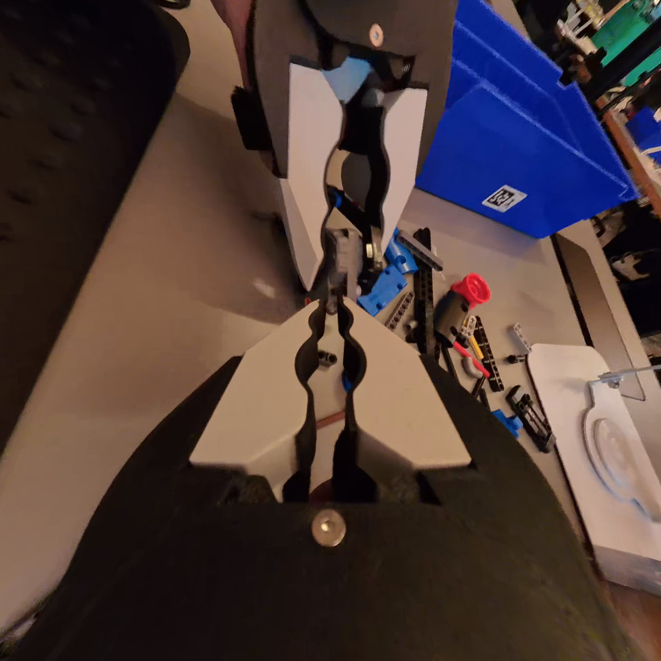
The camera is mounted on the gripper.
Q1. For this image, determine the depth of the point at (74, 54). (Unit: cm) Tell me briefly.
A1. About 17 cm.

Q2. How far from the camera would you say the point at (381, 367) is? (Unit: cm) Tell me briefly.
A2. Estimated at 9 cm.

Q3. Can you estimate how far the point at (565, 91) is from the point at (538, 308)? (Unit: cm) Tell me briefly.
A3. roughly 33 cm

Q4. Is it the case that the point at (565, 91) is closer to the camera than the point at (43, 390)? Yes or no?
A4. No

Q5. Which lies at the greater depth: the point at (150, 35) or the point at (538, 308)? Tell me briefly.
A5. The point at (538, 308), by depth.

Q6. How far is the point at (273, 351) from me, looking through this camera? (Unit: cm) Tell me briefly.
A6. Around 10 cm.

